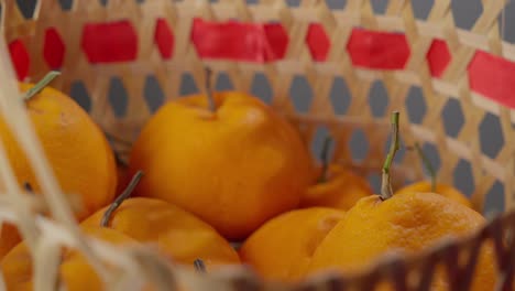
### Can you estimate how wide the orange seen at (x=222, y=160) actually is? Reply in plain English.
I'd estimate 7.2 centimeters.

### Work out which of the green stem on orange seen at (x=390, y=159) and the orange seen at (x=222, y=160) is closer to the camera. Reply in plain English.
The green stem on orange is closer to the camera.

